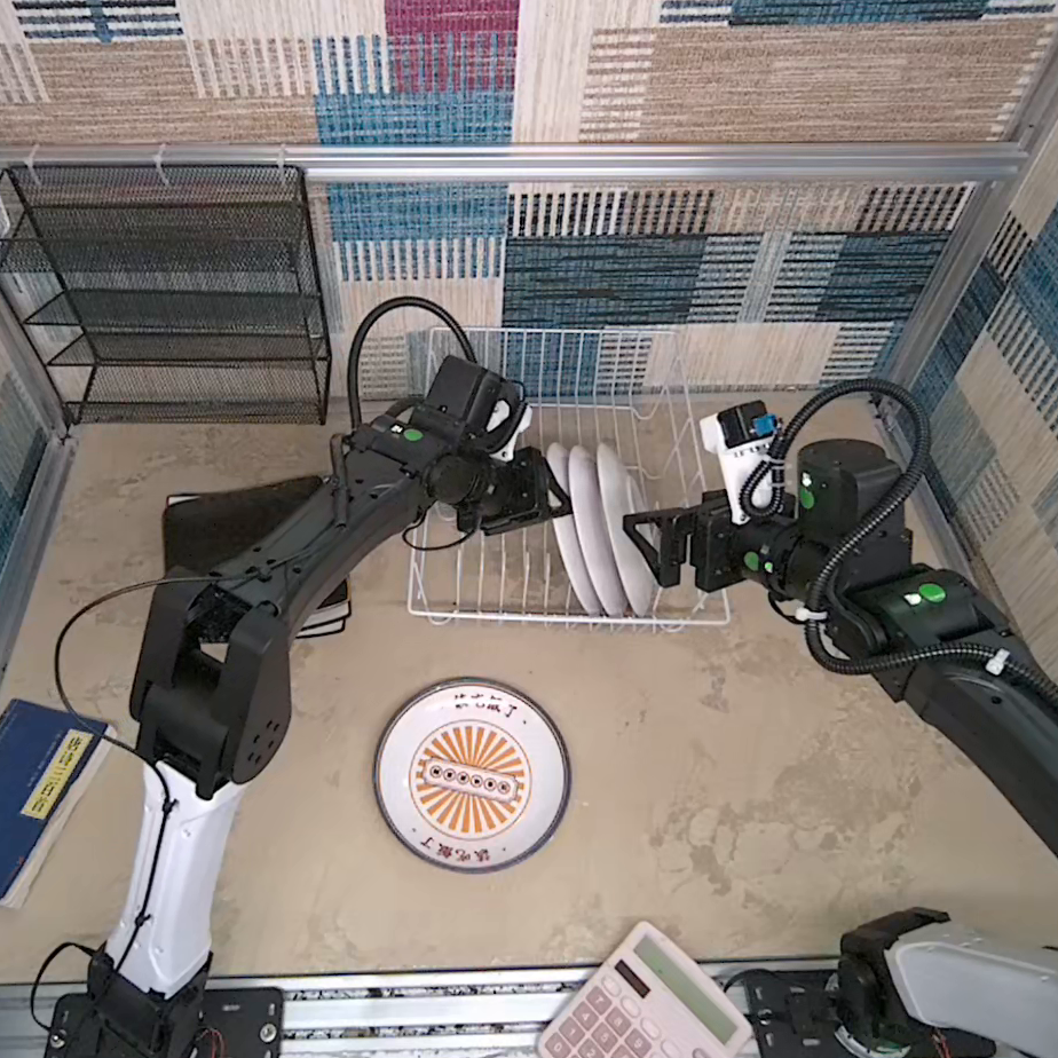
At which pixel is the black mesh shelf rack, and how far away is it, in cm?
(147, 292), 111.2 cm
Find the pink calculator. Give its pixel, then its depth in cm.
(654, 1051), 72.1 cm
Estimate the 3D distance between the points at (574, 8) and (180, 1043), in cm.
97.4
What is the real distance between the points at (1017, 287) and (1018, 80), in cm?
22.0
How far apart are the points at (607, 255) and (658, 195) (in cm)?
9.7
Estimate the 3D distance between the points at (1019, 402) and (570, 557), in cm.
56.7
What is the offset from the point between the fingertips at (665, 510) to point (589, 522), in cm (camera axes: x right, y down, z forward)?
-5.3, 1.6, 10.2
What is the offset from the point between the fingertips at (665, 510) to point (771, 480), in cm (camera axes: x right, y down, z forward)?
5.3, -2.6, -11.3
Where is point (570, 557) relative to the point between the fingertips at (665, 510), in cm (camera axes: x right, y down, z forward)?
-7.3, 5.0, 9.4
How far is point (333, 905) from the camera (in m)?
0.82
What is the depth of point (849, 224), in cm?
106.5
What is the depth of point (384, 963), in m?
0.79
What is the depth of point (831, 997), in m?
0.75
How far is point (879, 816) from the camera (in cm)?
86.6
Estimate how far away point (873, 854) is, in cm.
84.4
